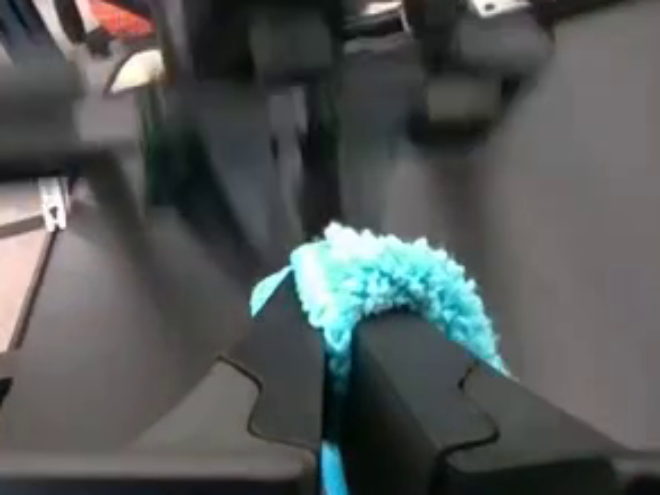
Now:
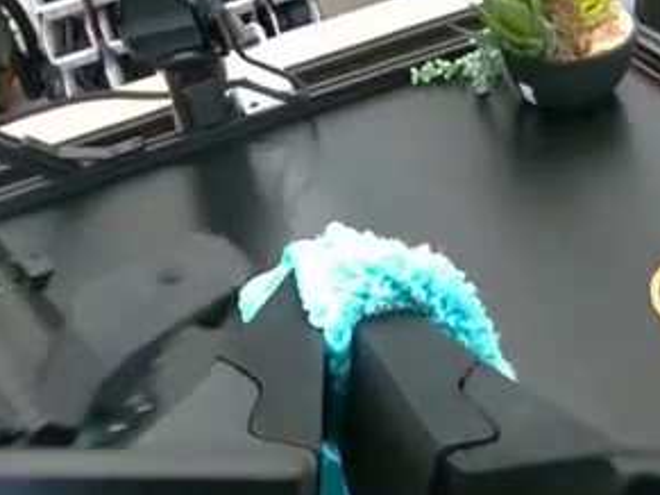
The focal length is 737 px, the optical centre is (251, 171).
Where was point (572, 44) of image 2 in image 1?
out of view
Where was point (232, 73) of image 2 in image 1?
out of view
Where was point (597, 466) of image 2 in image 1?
on the gripper
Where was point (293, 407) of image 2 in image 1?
on the gripper
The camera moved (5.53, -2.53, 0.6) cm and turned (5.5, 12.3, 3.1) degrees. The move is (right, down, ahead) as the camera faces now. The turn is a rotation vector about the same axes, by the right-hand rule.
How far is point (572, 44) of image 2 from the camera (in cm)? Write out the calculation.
Match in image 1: out of view, so can't triangulate
Depth by eye ≈ 54.0 cm
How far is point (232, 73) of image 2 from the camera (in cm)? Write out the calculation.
Match in image 1: out of view, so can't triangulate
Depth by eye ≈ 70.3 cm
